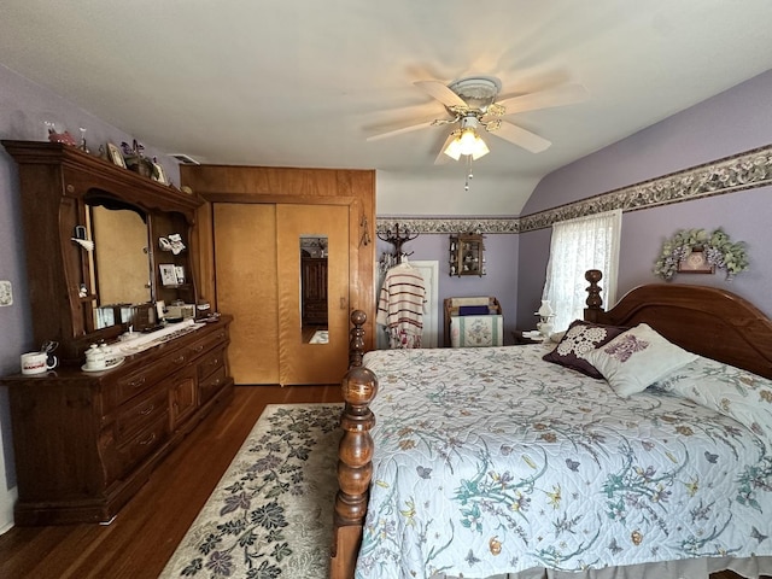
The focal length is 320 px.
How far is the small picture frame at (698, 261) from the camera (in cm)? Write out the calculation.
Endpoints: (678, 267), (714, 268)
Actual size ≈ 23.6 cm
Apparent size = √((714 - 678)² + (268 - 267)²) = 36 px
Depth = focal length × actual size / apparent size = 320 × 23.6 / 36 = 209.8 cm
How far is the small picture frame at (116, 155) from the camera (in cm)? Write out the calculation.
Endpoints: (110, 142), (124, 168)
Actual size ≈ 20.7 cm
Apparent size = √((124 - 110)² + (168 - 142)²) = 30 px
Depth = focal length × actual size / apparent size = 320 × 20.7 / 30 = 220.8 cm
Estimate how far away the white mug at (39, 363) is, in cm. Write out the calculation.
Endpoints: (20, 365), (57, 361)
Actual size ≈ 20.0 cm
Apparent size = √((57 - 20)² + (365 - 361)²) = 37 px
Depth = focal length × actual size / apparent size = 320 × 20.0 / 37 = 173.0 cm
